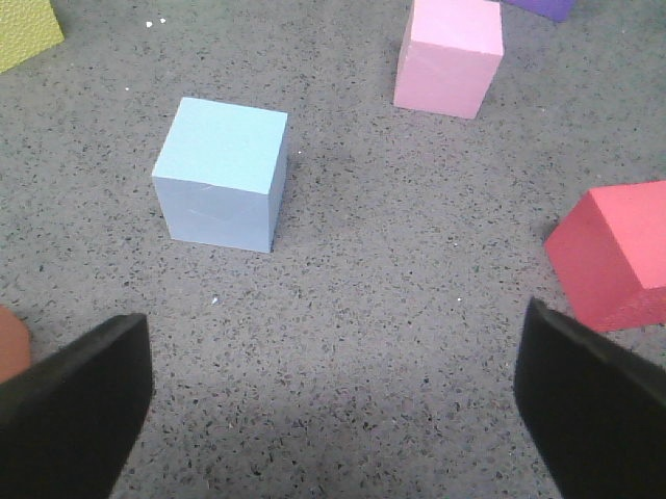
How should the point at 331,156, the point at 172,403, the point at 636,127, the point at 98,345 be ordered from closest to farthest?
the point at 98,345
the point at 172,403
the point at 331,156
the point at 636,127

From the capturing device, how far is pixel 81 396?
0.075 metres

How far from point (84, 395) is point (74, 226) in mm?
259

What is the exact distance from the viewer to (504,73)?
1.375ft

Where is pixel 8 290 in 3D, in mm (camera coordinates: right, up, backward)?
(-177, -35, -280)

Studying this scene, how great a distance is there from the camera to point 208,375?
26.4cm

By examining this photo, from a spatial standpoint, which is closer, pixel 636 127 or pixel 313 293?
pixel 313 293

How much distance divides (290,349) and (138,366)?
0.189m

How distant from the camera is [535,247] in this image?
0.326 metres

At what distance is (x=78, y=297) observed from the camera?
0.281m

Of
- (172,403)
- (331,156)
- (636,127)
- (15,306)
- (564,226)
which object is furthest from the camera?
(636,127)

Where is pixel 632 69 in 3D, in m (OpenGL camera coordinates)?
(0.253, 0.133, -0.436)

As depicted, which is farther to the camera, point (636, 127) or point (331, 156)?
point (636, 127)

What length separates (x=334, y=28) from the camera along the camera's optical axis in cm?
43.1

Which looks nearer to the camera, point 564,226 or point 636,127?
point 564,226

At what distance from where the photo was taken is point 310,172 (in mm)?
345

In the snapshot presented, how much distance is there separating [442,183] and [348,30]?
0.560 feet

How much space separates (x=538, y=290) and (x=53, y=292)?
278 mm

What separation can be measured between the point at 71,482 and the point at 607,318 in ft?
0.911

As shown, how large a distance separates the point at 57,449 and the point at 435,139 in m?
0.335

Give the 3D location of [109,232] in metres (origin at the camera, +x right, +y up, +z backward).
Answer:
(-0.133, -0.004, -0.305)

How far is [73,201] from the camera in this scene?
315 mm

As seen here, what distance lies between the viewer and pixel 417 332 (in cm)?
28.8
